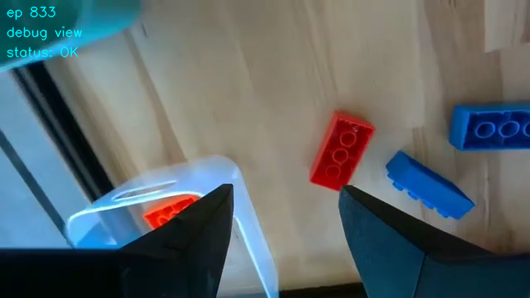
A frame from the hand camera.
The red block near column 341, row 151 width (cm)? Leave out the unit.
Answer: 3.5
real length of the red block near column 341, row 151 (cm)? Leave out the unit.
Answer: 6.5
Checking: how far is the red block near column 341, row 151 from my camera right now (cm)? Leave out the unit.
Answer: 22.3
